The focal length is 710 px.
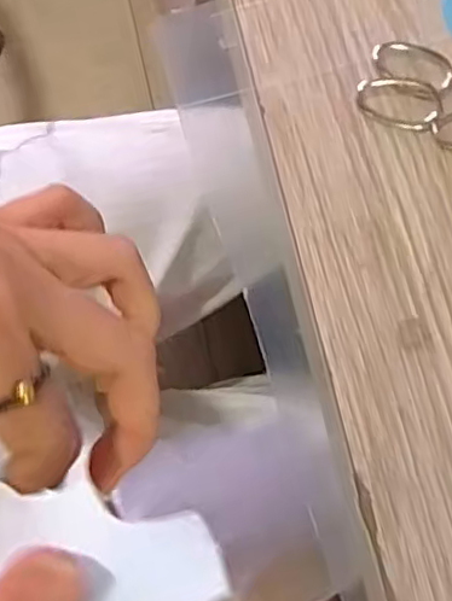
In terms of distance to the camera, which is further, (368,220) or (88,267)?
(368,220)

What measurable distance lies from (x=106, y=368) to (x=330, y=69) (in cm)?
15.6

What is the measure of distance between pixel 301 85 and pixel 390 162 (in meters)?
0.05

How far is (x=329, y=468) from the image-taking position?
448 millimetres

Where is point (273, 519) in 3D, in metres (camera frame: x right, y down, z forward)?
(0.026, 0.125, 0.441)

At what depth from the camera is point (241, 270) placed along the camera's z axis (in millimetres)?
483

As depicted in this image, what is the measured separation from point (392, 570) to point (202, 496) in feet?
0.60

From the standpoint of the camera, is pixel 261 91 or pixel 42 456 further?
pixel 261 91

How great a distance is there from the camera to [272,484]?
17.60 inches

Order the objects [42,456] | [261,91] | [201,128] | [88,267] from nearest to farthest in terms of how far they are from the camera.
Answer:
[42,456], [88,267], [261,91], [201,128]

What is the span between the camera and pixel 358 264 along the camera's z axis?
281mm

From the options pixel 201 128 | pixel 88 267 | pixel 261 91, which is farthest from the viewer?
pixel 201 128

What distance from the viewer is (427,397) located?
28.0 cm

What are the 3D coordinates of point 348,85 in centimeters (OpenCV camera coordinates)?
(4.9, -8.7, 28.0)

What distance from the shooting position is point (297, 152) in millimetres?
278

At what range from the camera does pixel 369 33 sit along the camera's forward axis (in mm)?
282

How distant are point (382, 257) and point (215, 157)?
7.70 inches

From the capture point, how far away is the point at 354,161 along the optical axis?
0.28 meters

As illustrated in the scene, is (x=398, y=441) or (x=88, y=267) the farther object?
(x=398, y=441)

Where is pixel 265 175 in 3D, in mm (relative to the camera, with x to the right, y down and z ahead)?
(25, -81, 448)

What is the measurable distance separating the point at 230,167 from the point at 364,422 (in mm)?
219

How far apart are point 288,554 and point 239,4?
314 millimetres

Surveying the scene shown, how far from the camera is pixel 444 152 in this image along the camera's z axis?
11.22 inches
